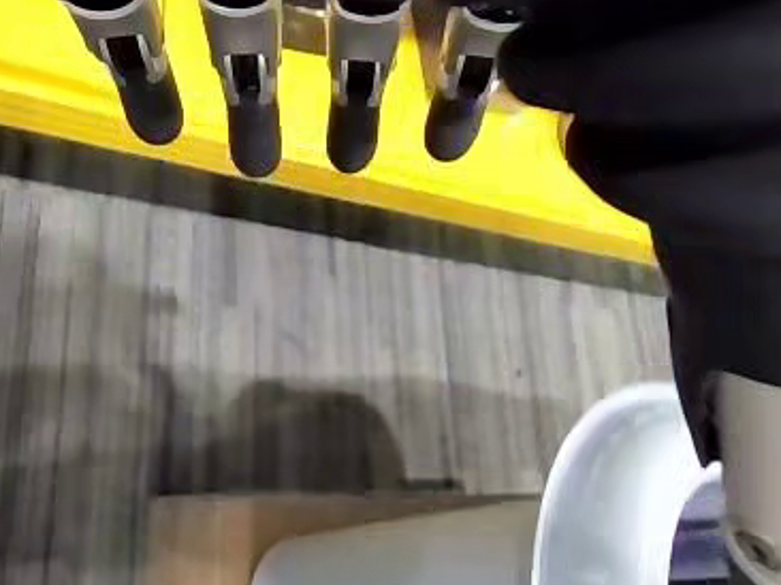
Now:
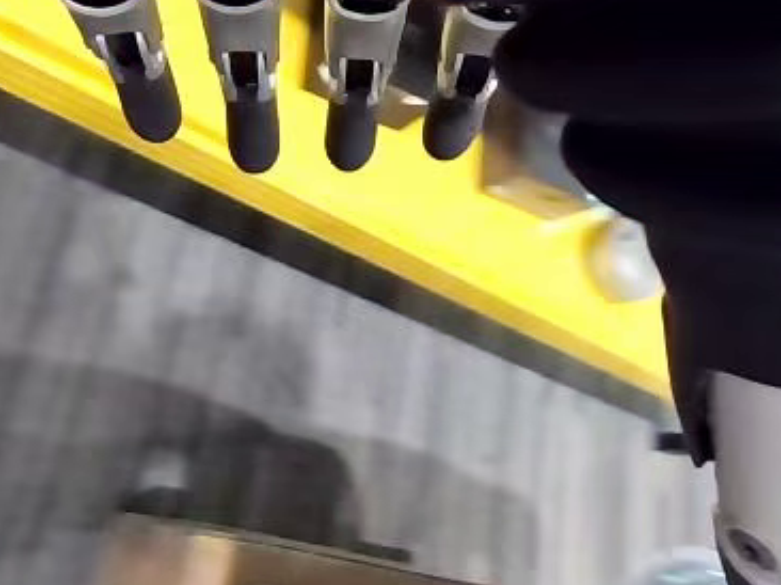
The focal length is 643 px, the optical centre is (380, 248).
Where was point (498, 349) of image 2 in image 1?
[502, 261]
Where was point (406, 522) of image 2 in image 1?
[446, 451]
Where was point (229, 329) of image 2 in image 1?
[222, 301]
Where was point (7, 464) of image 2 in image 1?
[32, 474]
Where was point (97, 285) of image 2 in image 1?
[75, 285]
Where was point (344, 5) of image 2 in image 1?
on the gripper
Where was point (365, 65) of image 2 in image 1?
on the gripper
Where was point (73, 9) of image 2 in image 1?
on the gripper
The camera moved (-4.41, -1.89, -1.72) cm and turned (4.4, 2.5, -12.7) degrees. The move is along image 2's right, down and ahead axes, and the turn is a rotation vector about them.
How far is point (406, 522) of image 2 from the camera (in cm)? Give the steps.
In image 1: (446, 451)
Lens distortion: small
Corrected for the turn = (446, 451) rotated by (-4.4, -2.5, 12.7) degrees = (367, 513)
Parallax in x = 367 − 406 = -39 px
Pixels from centre = 367 − 380 = -13 px
Depth = (focal length × move right − pixels from centre × move ahead) ÷ parallax = (643 × (-4.41) − (-13) × (-1.72)) ÷ (-39) = (-2835.63 − 22.36) ÷ (-39) = -2857.99 ÷ (-39) = 73.3 cm
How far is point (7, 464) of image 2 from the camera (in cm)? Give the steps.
In image 1: (32, 474)
Lens distortion: small
Corrected for the turn = (32, 474) rotated by (-4.4, -2.5, 12.7) degrees = (-64, 447)
Parallax in x = -64 − 7 = -71 px
Pixels from centre = -64 − 380 = -444 px
Depth = (focal length × move right − pixels from centre × move ahead) ÷ parallax = (643 × (-4.41) − (-444) × (-1.72)) ÷ (-71) = (-2835.63 − 763.68) ÷ (-71) = -3599.31 ÷ (-71) = 50.7 cm
